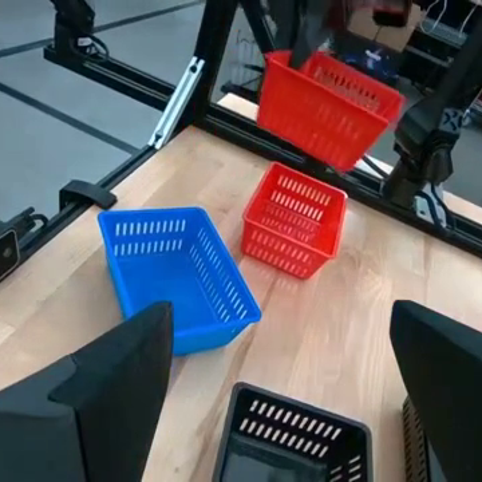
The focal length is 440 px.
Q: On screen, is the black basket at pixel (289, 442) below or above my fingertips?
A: below
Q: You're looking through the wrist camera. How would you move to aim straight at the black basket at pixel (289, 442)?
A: right 3 centimeters, then down 21 centimeters
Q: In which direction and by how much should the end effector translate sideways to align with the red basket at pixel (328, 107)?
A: right 6 centimeters
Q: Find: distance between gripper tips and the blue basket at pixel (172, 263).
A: 37 centimeters
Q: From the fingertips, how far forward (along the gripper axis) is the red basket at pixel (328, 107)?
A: 29 centimeters
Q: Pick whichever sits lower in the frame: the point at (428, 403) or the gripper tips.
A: the point at (428, 403)
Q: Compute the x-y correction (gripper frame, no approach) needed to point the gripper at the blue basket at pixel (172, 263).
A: left 9 centimeters, then down 13 centimeters
